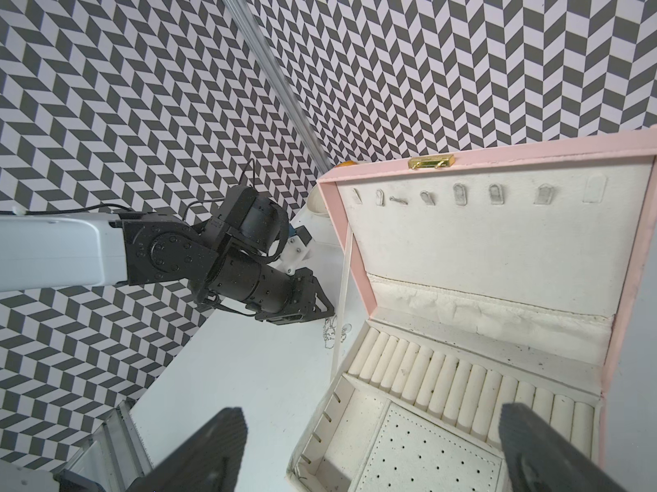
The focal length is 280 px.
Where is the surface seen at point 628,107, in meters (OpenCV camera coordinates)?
(0.407, -0.176, 0.347)

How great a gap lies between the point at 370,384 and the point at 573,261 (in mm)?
214

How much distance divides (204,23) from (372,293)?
644mm

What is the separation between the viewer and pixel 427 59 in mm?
473

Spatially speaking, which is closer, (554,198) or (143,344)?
(554,198)

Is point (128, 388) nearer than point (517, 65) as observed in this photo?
No

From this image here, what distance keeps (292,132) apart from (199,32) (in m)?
0.28

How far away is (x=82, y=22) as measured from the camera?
0.50 m

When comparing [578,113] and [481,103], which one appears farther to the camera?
[481,103]

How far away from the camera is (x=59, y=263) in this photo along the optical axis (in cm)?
23.8

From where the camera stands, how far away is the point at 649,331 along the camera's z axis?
0.26m

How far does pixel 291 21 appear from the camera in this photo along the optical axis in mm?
596

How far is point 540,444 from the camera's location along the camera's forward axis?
0.07 meters

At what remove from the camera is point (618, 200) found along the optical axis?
142 millimetres

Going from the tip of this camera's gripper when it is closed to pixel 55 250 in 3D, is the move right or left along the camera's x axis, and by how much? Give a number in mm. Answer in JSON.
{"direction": "left", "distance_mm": 228}

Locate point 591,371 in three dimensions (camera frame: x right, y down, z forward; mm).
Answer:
(215, 96, 207)

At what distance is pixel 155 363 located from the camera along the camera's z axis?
66.0 cm

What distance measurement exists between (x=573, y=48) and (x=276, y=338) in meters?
0.60

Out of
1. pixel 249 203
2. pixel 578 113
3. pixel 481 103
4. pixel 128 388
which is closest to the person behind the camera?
pixel 249 203

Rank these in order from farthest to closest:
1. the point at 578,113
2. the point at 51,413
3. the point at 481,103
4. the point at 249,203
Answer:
the point at 51,413
the point at 481,103
the point at 578,113
the point at 249,203

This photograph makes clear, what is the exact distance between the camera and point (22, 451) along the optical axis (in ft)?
1.77

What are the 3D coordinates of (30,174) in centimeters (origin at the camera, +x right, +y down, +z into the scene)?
(-48.3, -10.7, 48.9)

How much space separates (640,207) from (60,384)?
839mm

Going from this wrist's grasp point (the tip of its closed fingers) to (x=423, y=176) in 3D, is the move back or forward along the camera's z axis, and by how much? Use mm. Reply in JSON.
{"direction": "forward", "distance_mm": 115}

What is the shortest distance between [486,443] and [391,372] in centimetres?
10.1

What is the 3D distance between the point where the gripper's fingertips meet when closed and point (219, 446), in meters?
0.04

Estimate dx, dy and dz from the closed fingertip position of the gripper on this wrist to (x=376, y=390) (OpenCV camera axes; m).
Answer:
(0.039, 0.088, 0.188)
